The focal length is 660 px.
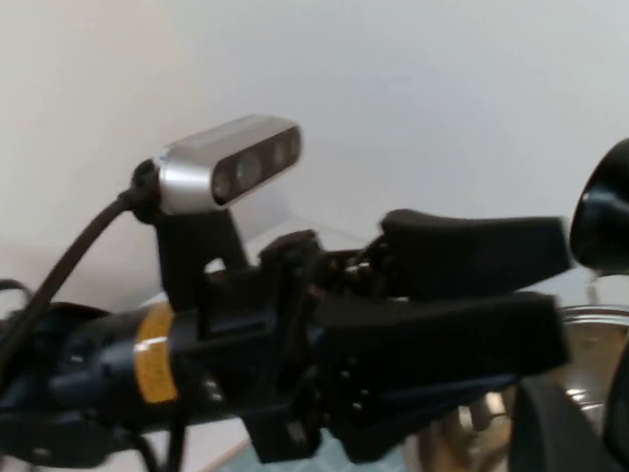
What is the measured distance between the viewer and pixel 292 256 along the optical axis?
0.233m

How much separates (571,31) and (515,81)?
7.6 centimetres

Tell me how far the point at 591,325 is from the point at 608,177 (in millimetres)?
392

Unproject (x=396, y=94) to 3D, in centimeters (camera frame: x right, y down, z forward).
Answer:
(8.7, -15.1, 70.6)

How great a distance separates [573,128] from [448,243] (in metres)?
0.378

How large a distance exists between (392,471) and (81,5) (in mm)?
629

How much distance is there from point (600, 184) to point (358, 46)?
548 millimetres

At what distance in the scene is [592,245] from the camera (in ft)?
0.641

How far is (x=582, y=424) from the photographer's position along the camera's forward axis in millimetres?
95

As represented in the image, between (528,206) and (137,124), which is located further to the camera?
(137,124)

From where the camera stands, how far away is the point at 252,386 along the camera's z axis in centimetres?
21.2

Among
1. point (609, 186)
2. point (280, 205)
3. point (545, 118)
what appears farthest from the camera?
point (280, 205)

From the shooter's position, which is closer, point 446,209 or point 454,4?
point 454,4

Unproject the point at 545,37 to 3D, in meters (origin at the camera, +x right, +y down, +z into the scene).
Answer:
(0.187, -0.160, 0.539)

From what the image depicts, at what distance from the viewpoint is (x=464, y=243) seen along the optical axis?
24.5 cm

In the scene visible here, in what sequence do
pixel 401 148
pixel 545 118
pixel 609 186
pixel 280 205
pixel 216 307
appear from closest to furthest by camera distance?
pixel 609 186 < pixel 216 307 < pixel 545 118 < pixel 401 148 < pixel 280 205

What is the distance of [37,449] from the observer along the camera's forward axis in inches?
10.73

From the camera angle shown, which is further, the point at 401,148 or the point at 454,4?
the point at 401,148

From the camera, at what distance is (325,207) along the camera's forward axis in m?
0.934

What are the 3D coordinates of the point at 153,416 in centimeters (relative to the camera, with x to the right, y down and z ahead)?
(-6.1, 6.8, 24.9)

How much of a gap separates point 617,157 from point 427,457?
34.8cm

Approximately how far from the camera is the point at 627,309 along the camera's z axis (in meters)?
0.533

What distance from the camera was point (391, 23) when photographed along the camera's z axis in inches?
25.82
